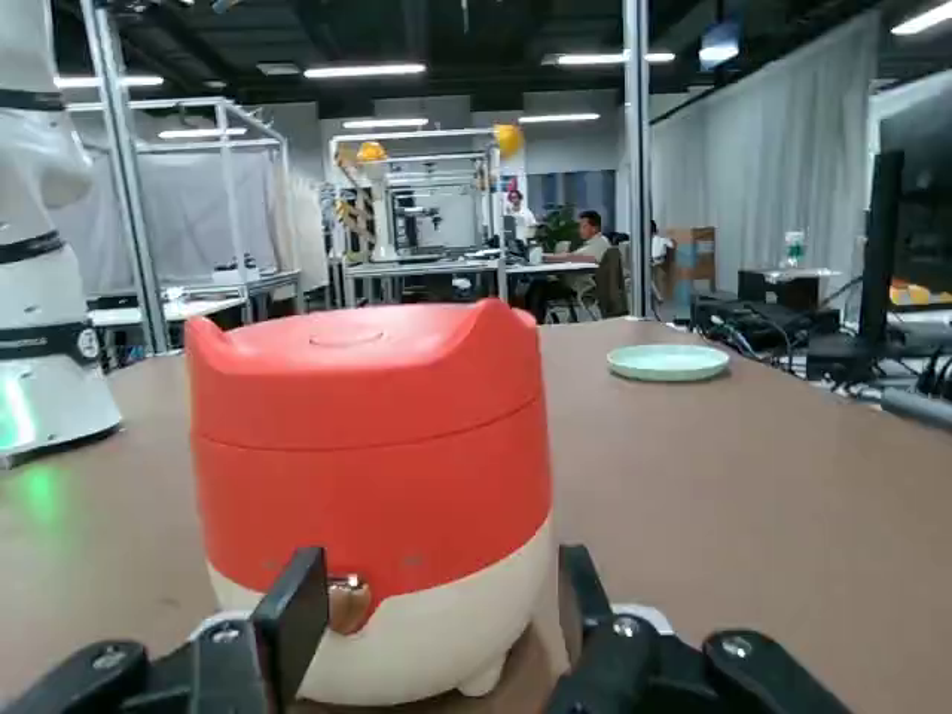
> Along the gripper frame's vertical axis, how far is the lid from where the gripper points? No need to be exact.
Up: 4 centimetres
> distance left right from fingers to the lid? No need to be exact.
Left: 2 centimetres
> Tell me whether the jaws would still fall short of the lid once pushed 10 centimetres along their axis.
No
